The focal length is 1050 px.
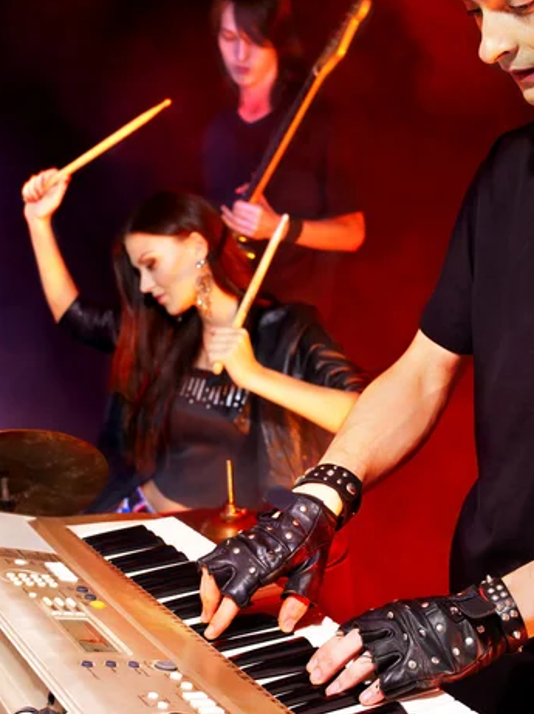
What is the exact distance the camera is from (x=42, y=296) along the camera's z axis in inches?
179

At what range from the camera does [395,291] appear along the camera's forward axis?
3.25 metres

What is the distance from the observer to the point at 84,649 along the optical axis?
1306 millimetres

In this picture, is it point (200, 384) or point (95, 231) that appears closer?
point (200, 384)

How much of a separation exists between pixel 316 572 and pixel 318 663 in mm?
203

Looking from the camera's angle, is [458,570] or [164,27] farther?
[164,27]

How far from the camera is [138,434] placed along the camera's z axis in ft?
11.9

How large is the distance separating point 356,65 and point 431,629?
2327 millimetres

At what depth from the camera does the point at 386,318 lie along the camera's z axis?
10.8ft

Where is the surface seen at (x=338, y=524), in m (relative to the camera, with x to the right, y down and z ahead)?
(0.11, 0.25, 1.57)

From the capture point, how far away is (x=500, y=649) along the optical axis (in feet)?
4.26

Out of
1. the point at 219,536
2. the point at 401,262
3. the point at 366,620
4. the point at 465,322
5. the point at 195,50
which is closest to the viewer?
the point at 366,620

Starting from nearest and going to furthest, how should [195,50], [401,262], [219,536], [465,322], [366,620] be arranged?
1. [366,620]
2. [465,322]
3. [219,536]
4. [401,262]
5. [195,50]

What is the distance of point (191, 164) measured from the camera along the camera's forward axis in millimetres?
3993

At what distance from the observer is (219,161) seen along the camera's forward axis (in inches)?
150

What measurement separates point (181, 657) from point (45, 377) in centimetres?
335

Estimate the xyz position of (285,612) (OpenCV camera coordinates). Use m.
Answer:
(0.03, 0.36, 1.48)

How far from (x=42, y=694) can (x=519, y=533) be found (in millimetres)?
745

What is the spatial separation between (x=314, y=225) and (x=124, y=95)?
136 centimetres

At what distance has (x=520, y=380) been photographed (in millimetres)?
1600

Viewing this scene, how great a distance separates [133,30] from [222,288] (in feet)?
4.52

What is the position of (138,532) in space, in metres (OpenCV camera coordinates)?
(-0.23, 0.31, 1.87)

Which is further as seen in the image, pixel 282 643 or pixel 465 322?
pixel 465 322
